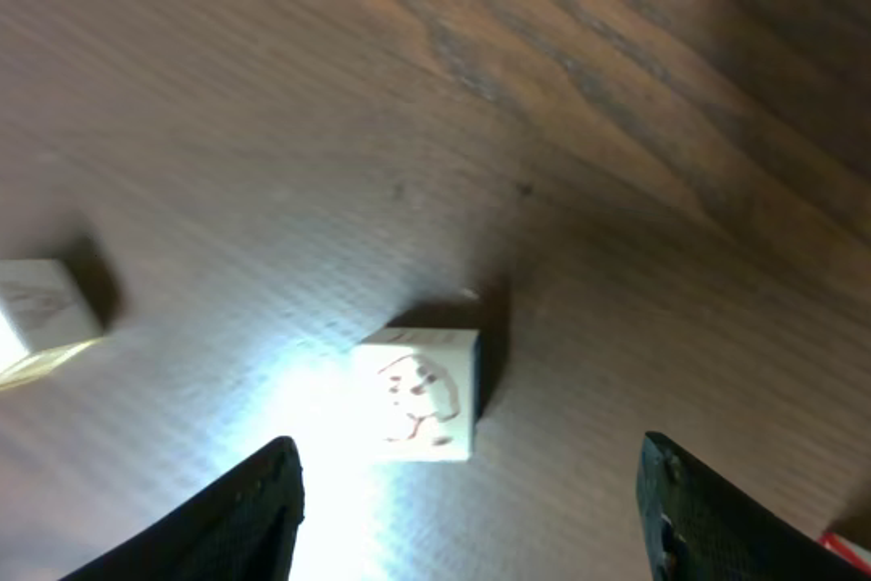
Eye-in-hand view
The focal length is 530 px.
State whether the block near 25,323 appears left or right of the gripper. Tell me briefly.
left
What's the approach distance from the fingertips to the block near 25,323? A rough figure will do. Tell me briefly.
Around 6 centimeters to go.
